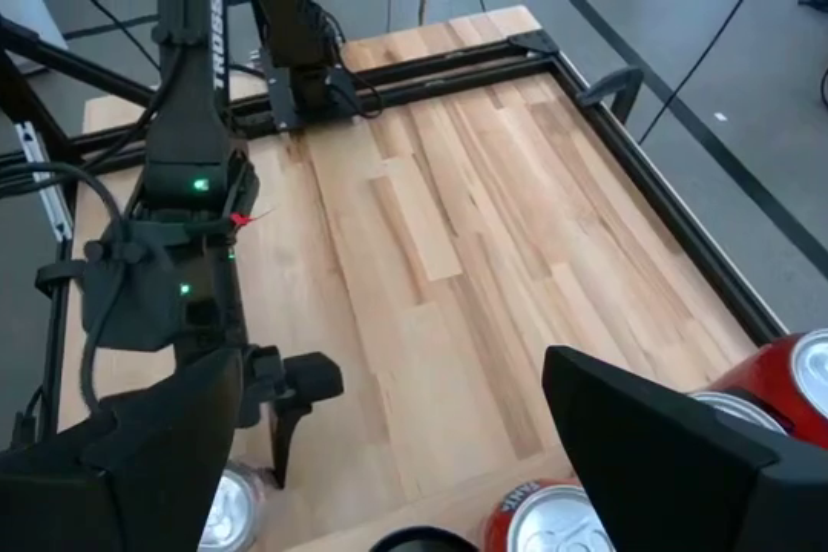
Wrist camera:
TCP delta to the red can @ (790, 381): 18.8 cm to the right, 6.6 cm down, 9.7 cm forward
